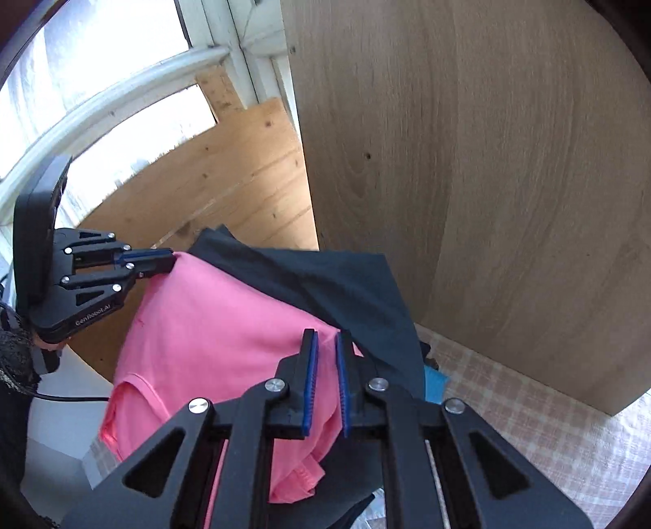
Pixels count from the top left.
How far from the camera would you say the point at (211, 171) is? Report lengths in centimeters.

28.0 cm.

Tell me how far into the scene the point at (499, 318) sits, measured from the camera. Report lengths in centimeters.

22.8 cm.

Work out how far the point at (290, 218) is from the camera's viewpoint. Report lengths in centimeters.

37.4 cm.

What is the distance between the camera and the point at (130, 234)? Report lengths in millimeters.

233 mm.

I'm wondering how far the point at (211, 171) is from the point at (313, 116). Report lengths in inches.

5.8 in.

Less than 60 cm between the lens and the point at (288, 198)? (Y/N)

Y.

